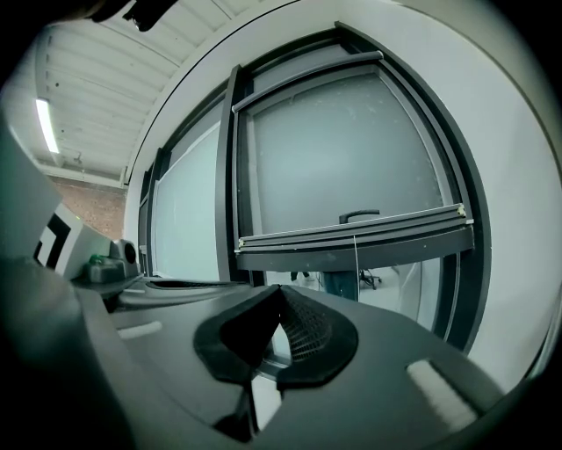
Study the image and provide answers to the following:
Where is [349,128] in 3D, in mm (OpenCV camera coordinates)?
(281, -371, 439)

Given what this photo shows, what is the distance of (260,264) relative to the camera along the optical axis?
1.796ft

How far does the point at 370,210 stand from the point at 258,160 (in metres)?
0.57

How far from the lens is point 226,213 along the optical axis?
59.2 cm

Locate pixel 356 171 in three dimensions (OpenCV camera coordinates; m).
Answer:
(0.283, -0.177, 0.429)

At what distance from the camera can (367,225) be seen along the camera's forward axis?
0.35 metres

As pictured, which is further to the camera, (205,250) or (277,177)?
(205,250)

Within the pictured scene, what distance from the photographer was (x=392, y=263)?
1.038 ft

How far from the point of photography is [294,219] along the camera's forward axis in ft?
1.80

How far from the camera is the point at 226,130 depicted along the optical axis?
2.063 feet

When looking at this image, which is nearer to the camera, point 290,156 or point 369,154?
point 369,154

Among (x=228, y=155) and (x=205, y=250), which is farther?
(x=205, y=250)

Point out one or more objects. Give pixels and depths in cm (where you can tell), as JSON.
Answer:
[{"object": "thin cord", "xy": [356, 261]}, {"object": "window", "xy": [229, 177]}, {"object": "handle", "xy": [361, 212], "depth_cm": 41.9}]

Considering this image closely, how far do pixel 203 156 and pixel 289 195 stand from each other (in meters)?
0.94

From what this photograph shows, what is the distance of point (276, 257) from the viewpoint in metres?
0.51

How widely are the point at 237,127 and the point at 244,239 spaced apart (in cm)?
62.4

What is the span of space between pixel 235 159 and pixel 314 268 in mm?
616

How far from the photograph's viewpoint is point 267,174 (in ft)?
2.05
